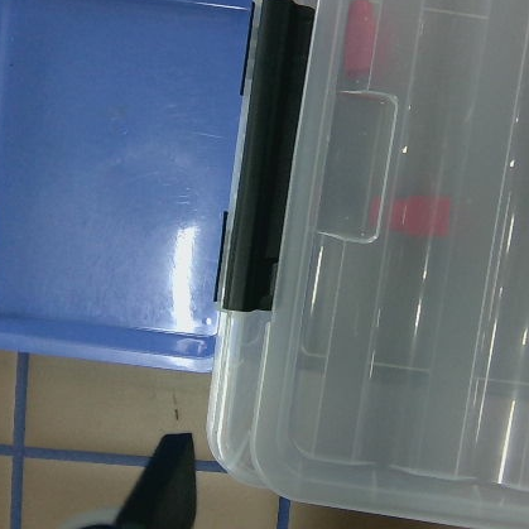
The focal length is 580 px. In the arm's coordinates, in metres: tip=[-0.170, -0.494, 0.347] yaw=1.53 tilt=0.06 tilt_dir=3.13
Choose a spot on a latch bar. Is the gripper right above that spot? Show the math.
Latch bar: pixel (267, 150)
Where the gripper would land: (346, 275)
Gap right in the picture ≈ -0.048 m
Gap up in the picture ≈ 0.093 m
Picture right, in the arm's axes = (cos(yaw), sin(yaw)) = (cos(1.53), sin(1.53)) = (0.041, 0.999)
Picture up, in the arm's axes = (-sin(yaw), cos(yaw)) = (-0.999, 0.041)
Move = gap right × picture right + gap up × picture up = -0.048 × (0.041, 0.999) + 0.093 × (-0.999, 0.041) = (-0.095, -0.044) m
Target = tip + move = (-0.170, -0.494) + (-0.095, -0.044) = (-0.265, -0.538) m
Distance to move = √((-0.095)² + (-0.044)²) = 0.105 m
Lined up (within 0.02 m)? 0.105 ≥ 0.02, so no
